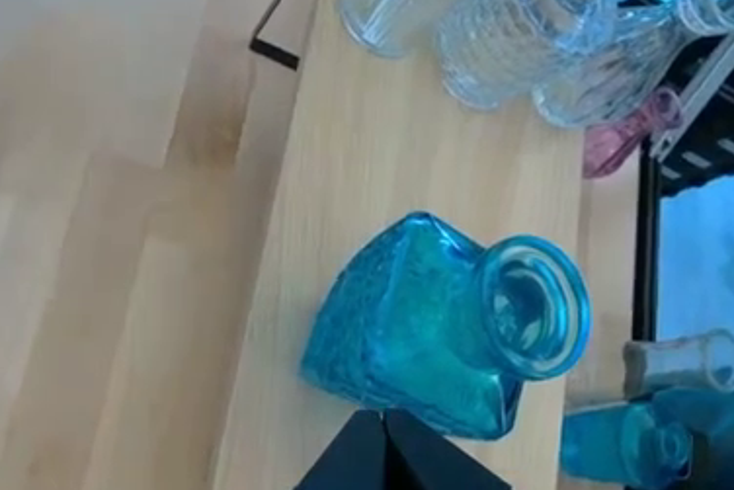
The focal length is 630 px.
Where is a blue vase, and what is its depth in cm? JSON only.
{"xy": [453, 319], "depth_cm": 20.3}
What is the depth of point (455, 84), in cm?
35.8
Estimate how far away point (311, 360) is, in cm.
26.3
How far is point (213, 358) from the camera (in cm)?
43.1
